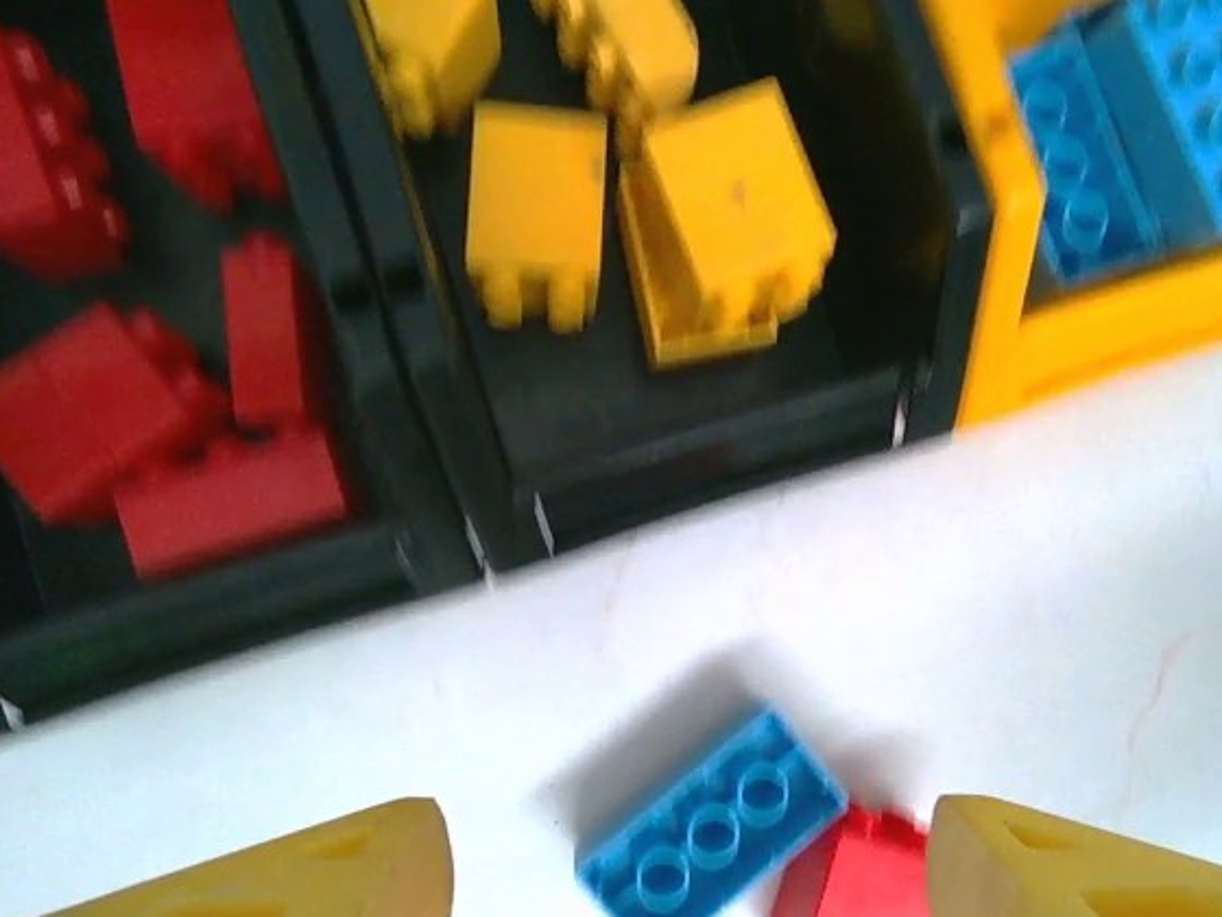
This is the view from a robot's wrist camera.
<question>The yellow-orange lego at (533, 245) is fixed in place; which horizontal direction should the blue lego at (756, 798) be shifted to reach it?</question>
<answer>left</answer>
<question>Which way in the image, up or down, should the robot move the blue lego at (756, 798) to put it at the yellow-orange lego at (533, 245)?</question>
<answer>up</answer>
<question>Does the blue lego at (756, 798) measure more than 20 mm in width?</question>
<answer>yes</answer>
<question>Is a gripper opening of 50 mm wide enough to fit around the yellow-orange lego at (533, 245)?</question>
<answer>yes</answer>
